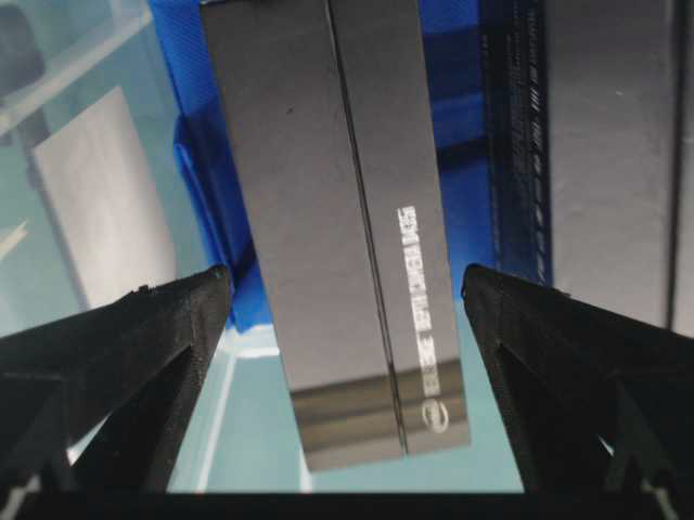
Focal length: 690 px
> Give a pixel on the blue liner, and its distance along the optical axis in cm.
column 218, row 195, 26.0 centimeters
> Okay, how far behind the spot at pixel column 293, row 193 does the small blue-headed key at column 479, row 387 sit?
I can't tell, because I don't see any small blue-headed key.
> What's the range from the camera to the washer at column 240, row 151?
There isn't a washer in this view.
> Which of these is closer to the viewer: the spot at pixel column 239, row 29 or the spot at pixel column 229, row 382?
The spot at pixel column 239, row 29
